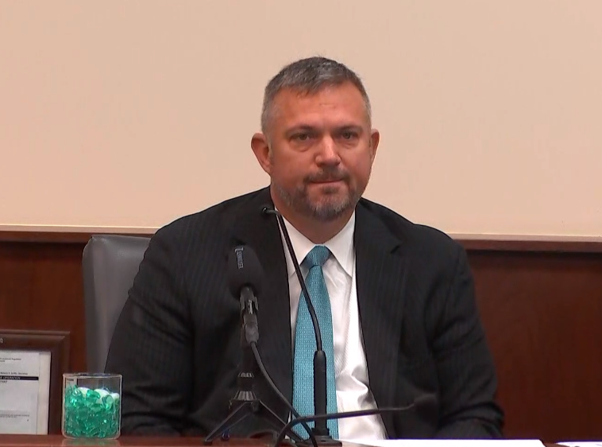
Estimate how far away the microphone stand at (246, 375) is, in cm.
549.6
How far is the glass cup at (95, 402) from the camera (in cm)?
552.4
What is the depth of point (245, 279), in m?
5.528
